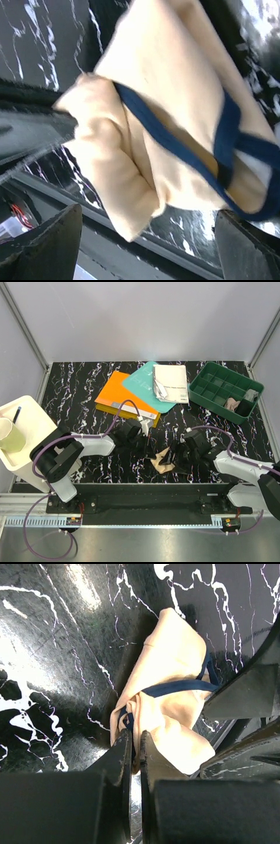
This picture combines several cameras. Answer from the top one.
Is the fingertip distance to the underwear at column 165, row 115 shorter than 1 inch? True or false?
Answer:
false
